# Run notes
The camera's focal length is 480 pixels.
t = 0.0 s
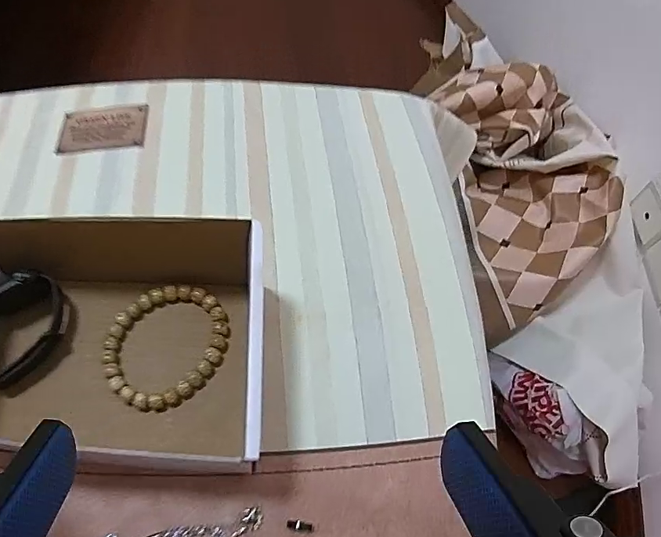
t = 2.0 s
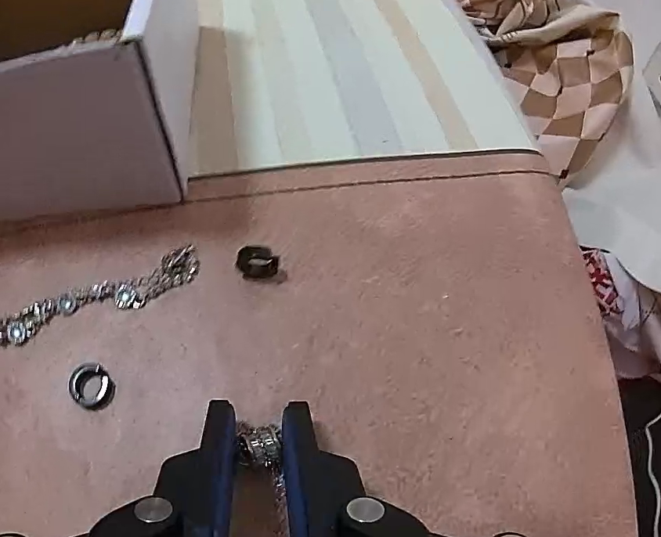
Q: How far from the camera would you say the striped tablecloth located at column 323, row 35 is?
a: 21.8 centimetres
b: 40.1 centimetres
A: a
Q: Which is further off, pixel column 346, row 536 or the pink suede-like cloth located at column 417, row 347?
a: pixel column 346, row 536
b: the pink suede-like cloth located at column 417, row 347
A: b
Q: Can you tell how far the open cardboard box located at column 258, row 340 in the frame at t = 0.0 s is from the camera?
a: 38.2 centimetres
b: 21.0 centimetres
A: b
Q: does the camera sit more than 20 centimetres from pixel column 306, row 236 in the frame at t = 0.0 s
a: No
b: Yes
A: b
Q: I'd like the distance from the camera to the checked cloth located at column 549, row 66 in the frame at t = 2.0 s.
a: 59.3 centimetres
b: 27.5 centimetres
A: a
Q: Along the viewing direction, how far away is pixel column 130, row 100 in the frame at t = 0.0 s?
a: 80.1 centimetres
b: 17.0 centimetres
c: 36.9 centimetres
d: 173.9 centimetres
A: c
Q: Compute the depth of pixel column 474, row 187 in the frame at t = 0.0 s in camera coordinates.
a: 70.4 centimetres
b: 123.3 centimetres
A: a
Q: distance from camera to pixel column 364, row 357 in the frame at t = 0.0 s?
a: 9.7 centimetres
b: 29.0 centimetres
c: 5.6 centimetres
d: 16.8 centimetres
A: b
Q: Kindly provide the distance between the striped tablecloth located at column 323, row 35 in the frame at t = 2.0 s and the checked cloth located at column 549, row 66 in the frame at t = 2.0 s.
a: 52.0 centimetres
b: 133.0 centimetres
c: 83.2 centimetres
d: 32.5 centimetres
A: a
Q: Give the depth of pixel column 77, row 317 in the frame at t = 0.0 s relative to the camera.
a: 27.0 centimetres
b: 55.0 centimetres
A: a
